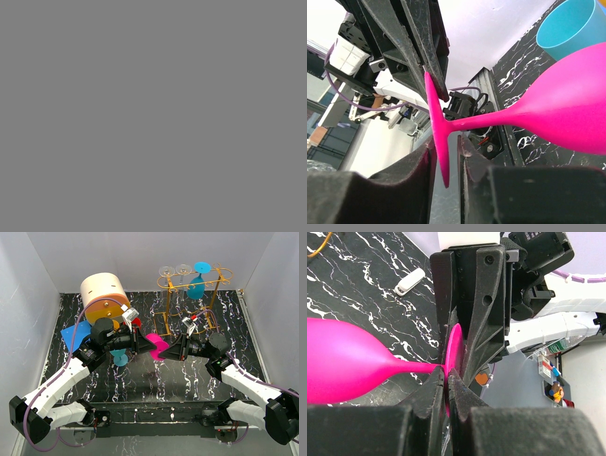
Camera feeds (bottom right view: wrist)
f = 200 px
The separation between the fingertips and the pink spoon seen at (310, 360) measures ten centimetres.
